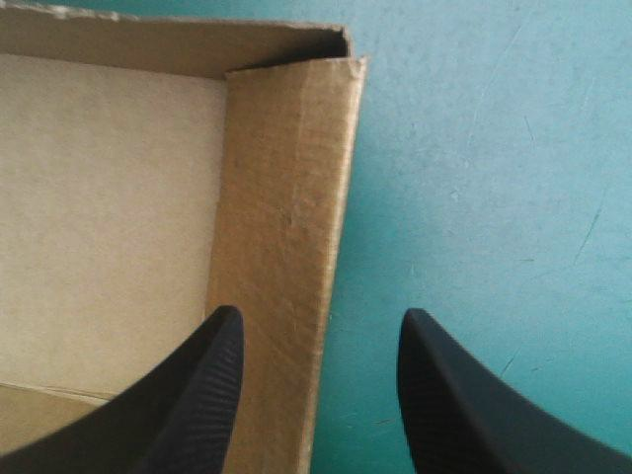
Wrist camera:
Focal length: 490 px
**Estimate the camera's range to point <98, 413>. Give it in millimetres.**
74 millimetres

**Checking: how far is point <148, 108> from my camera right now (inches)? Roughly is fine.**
9 inches

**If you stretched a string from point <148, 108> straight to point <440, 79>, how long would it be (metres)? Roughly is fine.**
0.14 metres

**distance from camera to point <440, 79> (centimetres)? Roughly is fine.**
24 centimetres

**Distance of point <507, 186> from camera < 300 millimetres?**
yes

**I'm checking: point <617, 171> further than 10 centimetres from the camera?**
yes

